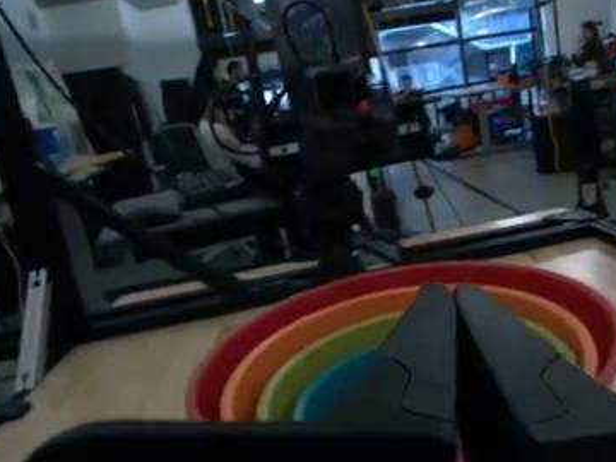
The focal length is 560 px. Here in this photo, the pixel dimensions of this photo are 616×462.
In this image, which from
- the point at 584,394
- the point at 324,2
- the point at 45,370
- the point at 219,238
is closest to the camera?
the point at 584,394

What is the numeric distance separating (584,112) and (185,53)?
3.377 meters

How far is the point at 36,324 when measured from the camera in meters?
0.665

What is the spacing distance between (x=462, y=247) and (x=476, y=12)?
499.4 cm

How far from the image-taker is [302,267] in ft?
2.631

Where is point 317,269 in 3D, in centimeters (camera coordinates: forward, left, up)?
(77.1, -1.5, -5.2)

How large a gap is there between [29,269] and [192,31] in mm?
4709

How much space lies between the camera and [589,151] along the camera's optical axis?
3.471 metres

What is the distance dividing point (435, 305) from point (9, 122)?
2.332 feet

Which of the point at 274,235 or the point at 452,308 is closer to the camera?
the point at 452,308

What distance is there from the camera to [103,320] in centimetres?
76.1

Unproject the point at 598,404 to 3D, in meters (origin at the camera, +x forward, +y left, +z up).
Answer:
(0.059, -0.032, -0.020)

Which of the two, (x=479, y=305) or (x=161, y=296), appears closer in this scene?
(x=479, y=305)

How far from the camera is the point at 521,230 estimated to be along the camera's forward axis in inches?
32.01

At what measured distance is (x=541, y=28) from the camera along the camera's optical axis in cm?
496.8

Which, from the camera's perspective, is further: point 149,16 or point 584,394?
point 149,16

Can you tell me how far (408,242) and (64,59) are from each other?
15.773 feet

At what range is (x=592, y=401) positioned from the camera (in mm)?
60

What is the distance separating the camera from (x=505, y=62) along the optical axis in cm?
512.9

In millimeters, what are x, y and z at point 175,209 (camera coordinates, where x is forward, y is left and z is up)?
(1109, 246, 41)

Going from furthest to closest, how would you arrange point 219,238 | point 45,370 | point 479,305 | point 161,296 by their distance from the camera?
point 219,238, point 161,296, point 45,370, point 479,305

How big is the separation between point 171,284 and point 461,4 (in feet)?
16.734

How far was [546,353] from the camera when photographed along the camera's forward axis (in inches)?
2.85
